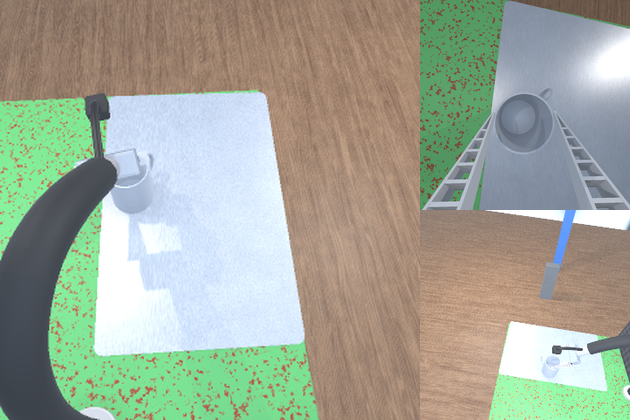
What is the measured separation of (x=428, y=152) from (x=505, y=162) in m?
0.174

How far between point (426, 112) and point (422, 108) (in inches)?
0.50

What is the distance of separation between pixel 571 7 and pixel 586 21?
110.2 centimetres

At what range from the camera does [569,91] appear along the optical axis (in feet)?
0.931

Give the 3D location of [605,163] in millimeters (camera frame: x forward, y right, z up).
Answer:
(290, 222, -163)

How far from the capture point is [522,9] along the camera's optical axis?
275 mm

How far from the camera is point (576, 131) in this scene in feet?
0.924

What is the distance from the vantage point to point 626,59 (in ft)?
1.028

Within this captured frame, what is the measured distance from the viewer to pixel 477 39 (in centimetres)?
25.7

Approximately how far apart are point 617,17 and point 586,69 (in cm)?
144.0

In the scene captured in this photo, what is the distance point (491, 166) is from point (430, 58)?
0.945 feet

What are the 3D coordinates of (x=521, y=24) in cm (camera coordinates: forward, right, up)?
(27.3, -0.9, 20.8)

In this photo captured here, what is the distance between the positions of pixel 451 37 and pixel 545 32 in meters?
0.235

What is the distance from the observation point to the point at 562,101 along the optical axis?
280 mm

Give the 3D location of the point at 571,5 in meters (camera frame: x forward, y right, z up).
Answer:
(1.064, 0.469, 0.991)

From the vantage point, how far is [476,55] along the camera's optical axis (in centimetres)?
25.5

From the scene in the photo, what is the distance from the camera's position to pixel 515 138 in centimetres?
21.5

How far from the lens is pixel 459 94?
24.6 centimetres
